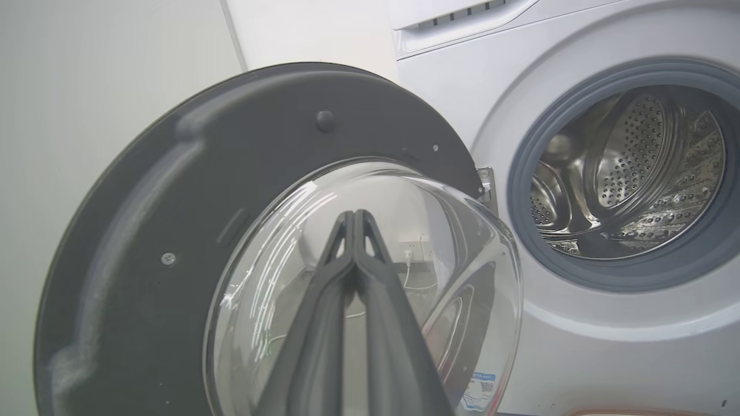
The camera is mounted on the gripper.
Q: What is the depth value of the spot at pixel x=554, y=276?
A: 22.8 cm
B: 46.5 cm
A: B
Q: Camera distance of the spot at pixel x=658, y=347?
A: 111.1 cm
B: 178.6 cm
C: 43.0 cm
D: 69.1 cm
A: C
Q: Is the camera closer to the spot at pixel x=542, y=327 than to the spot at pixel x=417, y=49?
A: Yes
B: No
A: B
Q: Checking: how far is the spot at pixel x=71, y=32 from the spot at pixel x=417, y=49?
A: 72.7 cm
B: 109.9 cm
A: A
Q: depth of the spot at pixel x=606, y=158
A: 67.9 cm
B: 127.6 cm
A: A
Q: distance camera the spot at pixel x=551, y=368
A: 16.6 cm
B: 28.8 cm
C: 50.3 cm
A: C
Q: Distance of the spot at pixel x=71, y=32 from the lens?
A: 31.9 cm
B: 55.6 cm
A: B
